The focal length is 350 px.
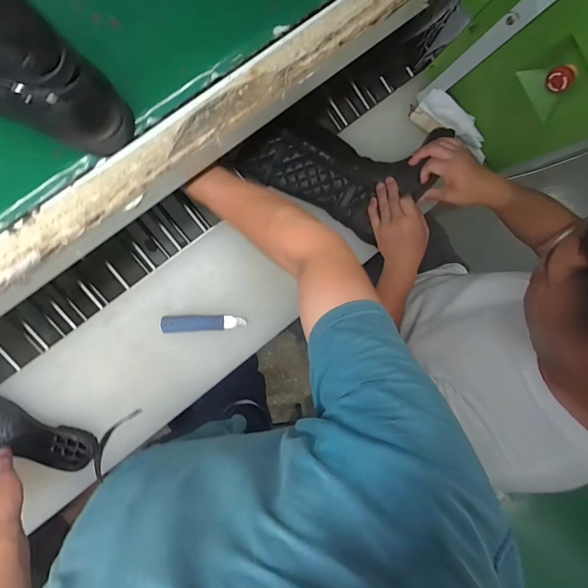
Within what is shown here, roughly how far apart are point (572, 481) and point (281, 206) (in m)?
0.520

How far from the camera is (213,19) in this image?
1.431ft

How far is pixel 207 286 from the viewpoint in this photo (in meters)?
0.697

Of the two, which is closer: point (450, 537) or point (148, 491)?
point (450, 537)

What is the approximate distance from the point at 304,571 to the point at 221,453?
0.175m

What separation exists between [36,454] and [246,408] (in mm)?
371

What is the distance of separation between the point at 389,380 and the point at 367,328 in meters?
0.060

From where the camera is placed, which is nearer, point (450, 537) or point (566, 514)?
point (450, 537)

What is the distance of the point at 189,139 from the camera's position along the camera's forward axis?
1.184 ft

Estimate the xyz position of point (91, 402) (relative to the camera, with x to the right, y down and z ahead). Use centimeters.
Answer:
(-37.9, 20.4, 66.4)

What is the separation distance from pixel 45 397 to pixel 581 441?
831mm

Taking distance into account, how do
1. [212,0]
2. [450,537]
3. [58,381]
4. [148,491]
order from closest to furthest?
[450,537]
[148,491]
[212,0]
[58,381]

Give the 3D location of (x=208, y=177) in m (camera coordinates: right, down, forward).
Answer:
(-0.118, -0.162, 0.489)

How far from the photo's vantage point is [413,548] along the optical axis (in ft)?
0.612

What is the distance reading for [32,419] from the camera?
63.5 cm

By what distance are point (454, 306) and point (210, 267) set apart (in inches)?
18.11

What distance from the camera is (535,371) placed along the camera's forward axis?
0.467 m

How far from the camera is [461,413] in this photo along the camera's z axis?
0.484 m

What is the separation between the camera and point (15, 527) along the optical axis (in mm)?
495

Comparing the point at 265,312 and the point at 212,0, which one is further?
the point at 265,312

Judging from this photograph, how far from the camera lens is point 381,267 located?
2.249ft

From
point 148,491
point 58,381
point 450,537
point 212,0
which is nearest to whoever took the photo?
point 450,537

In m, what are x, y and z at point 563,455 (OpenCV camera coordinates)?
(0.350, 0.210, 0.459)
